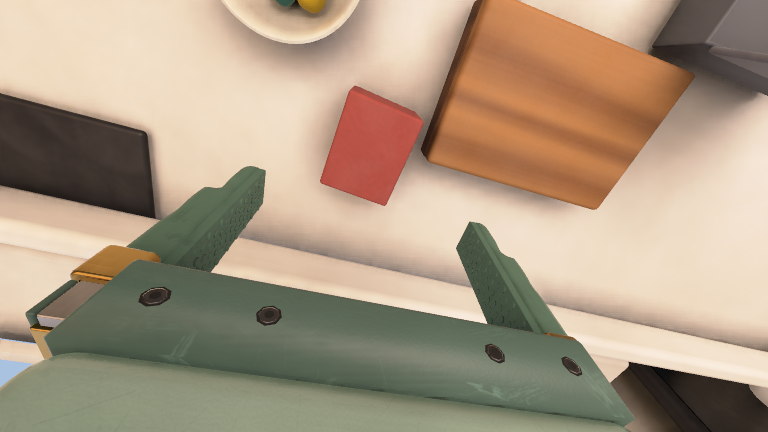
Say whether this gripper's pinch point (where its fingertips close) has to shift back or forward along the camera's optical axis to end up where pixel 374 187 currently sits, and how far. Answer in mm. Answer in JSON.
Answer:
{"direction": "forward", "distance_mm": 118}

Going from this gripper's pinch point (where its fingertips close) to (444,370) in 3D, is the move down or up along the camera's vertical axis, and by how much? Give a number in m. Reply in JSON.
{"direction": "down", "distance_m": 0.033}

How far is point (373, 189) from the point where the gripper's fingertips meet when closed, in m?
0.121

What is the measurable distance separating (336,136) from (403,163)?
6.5cm

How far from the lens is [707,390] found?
2.404 feet

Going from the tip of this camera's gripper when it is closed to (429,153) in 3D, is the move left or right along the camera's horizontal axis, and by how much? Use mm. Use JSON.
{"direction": "right", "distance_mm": 52}

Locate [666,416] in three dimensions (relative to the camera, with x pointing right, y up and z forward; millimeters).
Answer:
(801, -568, 789)

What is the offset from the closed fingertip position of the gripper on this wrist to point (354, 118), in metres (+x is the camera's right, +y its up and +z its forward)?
(-0.017, 0.082, 0.087)

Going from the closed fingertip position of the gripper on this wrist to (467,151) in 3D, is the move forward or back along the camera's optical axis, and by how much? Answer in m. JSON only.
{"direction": "forward", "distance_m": 0.113}

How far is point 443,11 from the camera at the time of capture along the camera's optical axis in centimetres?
25.0

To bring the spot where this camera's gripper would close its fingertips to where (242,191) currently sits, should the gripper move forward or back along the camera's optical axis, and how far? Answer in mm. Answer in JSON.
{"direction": "back", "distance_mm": 37}

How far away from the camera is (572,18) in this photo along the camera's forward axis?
255 millimetres

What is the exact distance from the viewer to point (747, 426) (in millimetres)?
663

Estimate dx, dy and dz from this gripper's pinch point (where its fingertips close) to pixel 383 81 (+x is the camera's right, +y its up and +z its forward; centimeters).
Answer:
(0.7, 13.1, 12.3)

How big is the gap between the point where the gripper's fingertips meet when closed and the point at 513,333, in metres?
0.097

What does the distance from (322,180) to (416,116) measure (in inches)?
4.14

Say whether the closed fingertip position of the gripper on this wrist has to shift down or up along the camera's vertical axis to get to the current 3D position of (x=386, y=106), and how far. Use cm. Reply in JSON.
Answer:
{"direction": "up", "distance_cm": 9.1}

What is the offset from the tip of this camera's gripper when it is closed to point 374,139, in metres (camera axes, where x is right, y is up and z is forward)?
(0.000, 0.066, 0.096)

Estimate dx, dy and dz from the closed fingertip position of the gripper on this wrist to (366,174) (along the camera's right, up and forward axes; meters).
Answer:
(-0.009, 0.037, 0.111)

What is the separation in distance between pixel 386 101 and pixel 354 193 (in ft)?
0.298
